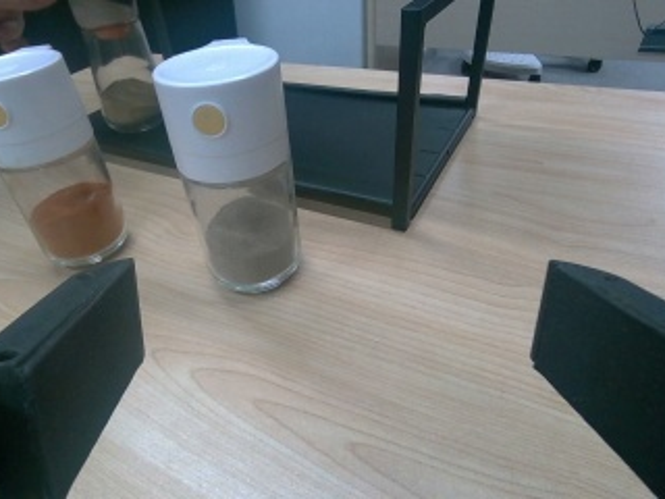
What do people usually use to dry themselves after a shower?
A towel.
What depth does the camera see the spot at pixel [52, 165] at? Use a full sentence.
From the lens, the spot at pixel [52, 165] is about 24.8 centimetres away.
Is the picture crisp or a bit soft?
A bit soft and grainy.
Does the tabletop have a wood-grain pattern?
Yes, it does.
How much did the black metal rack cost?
I can't tell its price from a photo.
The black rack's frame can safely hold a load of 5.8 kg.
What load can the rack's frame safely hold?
5.8 kg
